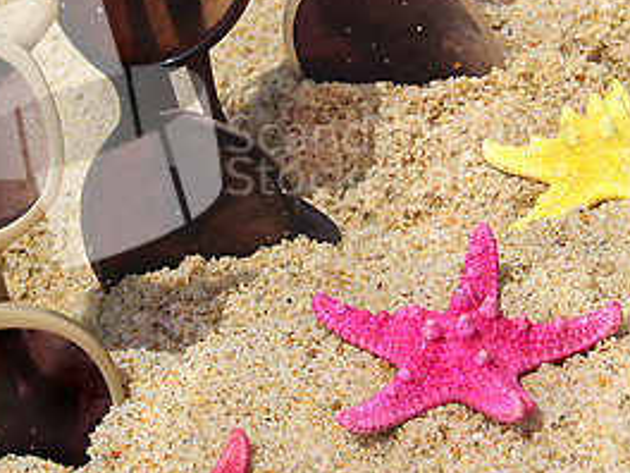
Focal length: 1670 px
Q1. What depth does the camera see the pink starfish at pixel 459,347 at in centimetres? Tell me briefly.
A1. About 39 centimeters.

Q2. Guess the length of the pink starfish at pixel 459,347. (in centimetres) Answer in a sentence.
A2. That's around 7 centimeters.

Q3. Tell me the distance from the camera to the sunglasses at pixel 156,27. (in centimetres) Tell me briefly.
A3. Around 44 centimeters.

